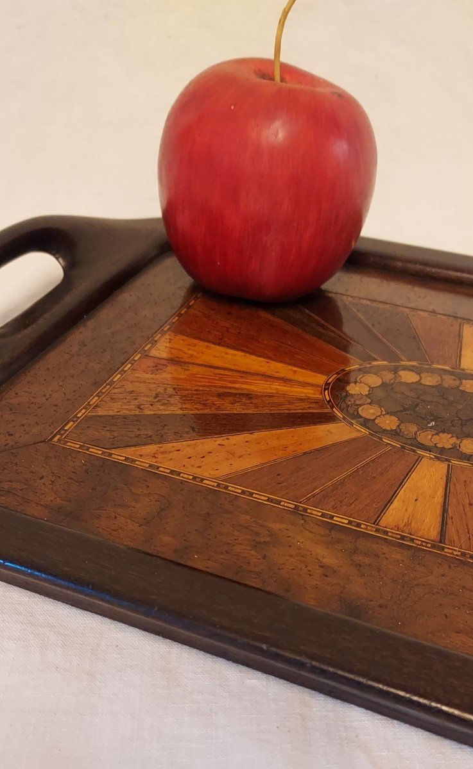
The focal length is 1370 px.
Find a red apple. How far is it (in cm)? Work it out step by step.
Position in the image: (264, 178)
Edge pixels: (260, 298), (269, 61)
Size in pixels = √((269 - 260)² + (298 - 61)²) = 237 px
Real size ≈ 7.8 cm
Depth = focal length × real size / size in pixels = 1370 × 7.8 / 237 = 45.1 cm
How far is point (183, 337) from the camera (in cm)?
45.1
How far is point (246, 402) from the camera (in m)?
0.416
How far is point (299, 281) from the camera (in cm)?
46.6
